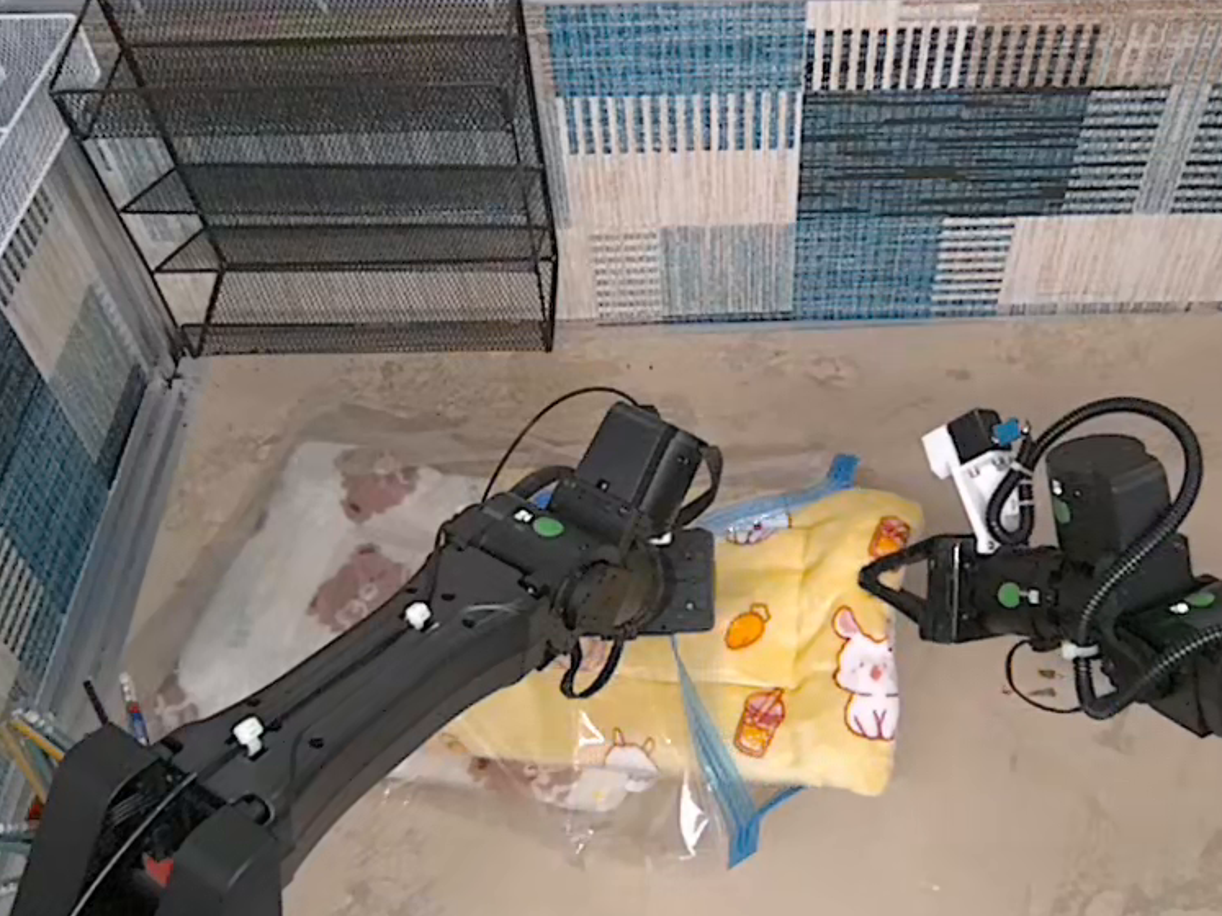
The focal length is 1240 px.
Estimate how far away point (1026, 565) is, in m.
0.766
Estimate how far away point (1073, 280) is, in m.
1.241
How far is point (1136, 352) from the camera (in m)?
1.205
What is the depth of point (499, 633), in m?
0.569
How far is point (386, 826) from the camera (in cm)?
91.7
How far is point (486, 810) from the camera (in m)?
0.896
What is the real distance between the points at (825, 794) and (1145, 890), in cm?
24.8
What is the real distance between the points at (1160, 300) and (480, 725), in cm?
80.5
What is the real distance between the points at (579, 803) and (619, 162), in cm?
56.3
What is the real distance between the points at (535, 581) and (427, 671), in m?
0.070
